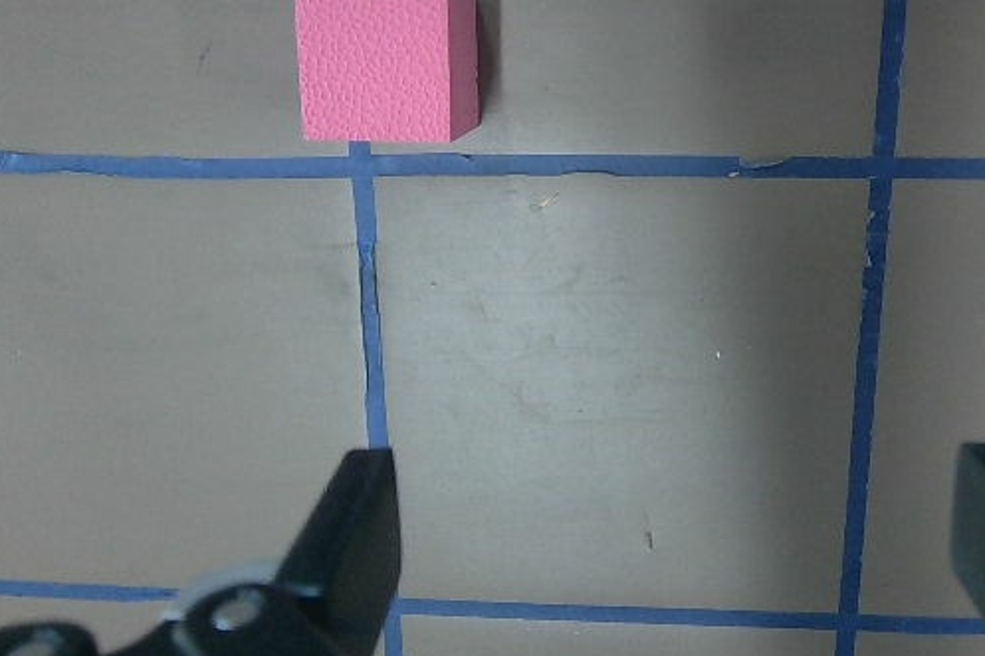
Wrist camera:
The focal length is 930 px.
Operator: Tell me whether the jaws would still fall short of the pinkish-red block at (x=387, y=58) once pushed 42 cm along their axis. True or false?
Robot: false
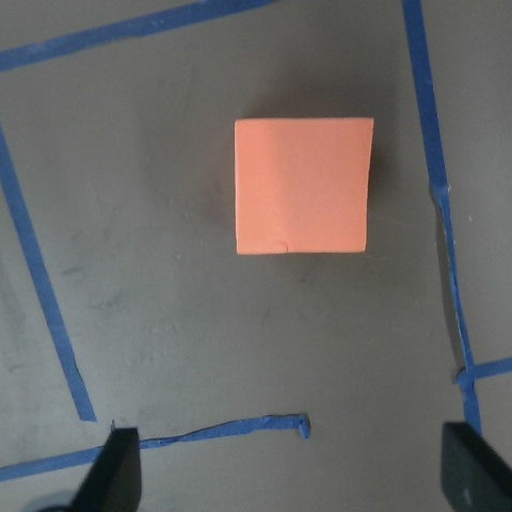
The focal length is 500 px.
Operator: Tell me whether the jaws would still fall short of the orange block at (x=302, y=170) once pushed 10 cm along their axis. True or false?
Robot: false
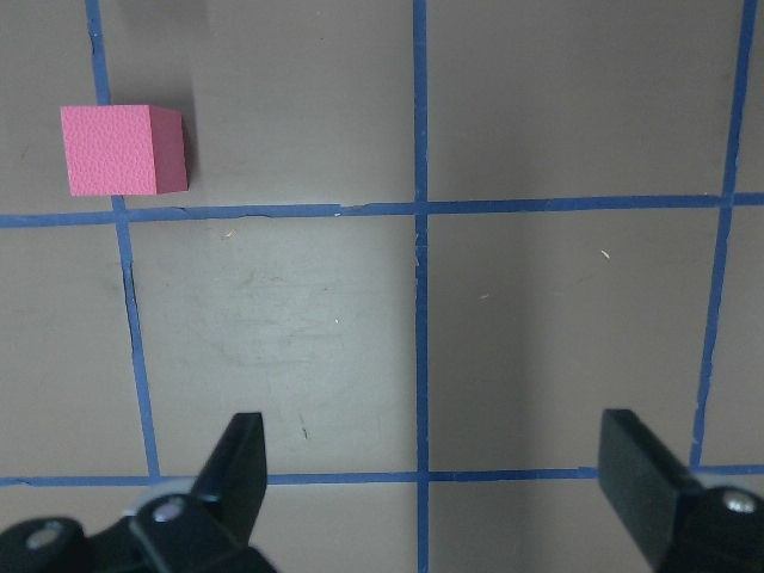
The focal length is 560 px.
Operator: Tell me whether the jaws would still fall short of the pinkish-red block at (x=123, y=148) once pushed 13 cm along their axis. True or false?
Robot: true
